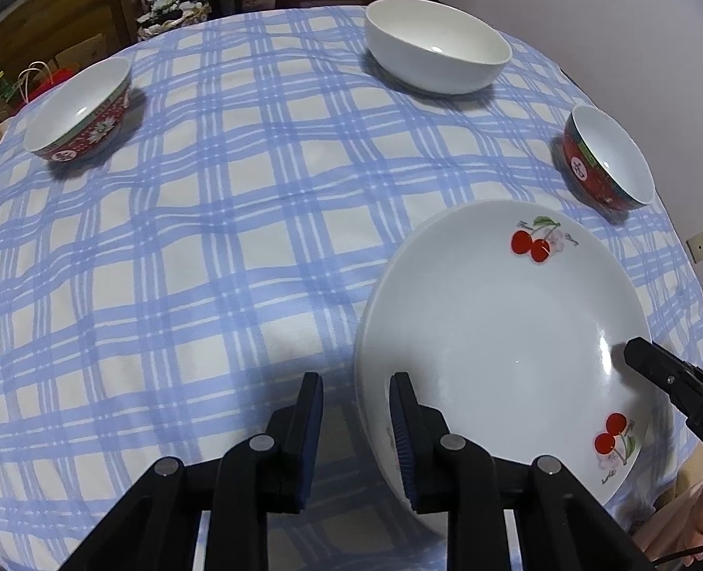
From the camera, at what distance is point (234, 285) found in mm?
162

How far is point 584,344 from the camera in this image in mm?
156

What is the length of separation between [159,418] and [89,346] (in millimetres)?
63

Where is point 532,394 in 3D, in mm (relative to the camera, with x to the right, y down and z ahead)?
(101, 60, 150)

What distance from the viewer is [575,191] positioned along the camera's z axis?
22.9 cm

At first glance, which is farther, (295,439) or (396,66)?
(396,66)

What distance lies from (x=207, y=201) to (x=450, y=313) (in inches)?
6.12

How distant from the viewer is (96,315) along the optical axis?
0.472 ft

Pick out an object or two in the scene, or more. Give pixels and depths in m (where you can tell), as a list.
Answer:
- white cherry plate (506, 336): 0.160 m
- small red-patterned bowl (82, 113)
- blue checked tablecloth (206, 253): 0.166 m
- large white bowl (436, 61): 0.191 m

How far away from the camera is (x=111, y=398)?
130mm

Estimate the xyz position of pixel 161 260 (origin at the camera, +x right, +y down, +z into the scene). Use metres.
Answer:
(-0.110, -0.015, 0.162)

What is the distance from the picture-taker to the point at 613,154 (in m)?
0.226

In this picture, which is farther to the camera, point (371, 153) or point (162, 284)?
point (371, 153)

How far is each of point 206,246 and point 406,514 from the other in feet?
0.595

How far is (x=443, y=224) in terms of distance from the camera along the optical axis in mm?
150

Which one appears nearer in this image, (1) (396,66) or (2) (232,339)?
(2) (232,339)

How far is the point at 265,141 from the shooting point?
0.198m

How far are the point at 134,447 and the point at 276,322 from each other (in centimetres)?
10.7
